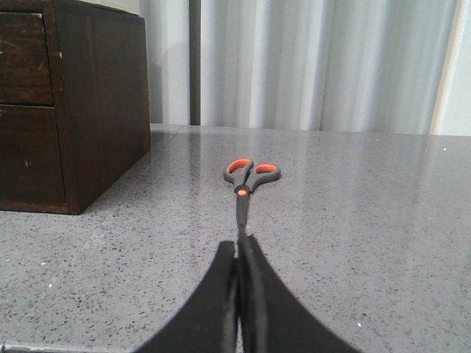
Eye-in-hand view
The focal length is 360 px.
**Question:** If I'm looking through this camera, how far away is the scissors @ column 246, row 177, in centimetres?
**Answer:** Approximately 49.3 centimeters

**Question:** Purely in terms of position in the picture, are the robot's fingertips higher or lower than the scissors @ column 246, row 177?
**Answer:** Lower

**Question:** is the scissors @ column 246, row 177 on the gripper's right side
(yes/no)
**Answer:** Yes

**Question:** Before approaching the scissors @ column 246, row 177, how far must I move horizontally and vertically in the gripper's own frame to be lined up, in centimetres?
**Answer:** Right 1.3 centimeters and down 11.4 centimeters

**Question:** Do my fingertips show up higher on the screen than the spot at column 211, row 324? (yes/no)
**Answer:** Yes

